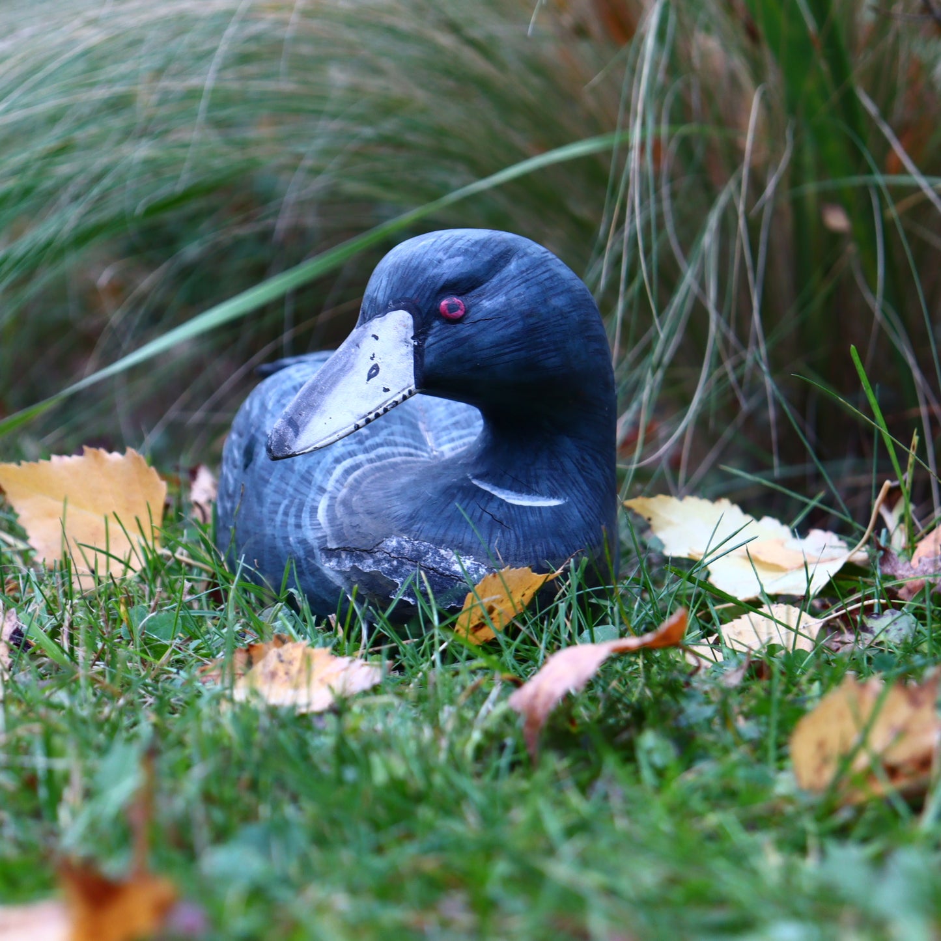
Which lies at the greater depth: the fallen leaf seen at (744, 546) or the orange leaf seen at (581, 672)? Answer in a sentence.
It would be the fallen leaf.

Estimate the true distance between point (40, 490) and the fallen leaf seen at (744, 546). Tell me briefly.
About 286 mm, straight-line.

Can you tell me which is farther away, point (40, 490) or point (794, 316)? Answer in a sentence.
The farther one is point (794, 316).

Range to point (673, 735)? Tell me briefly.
Looks like 506 mm.

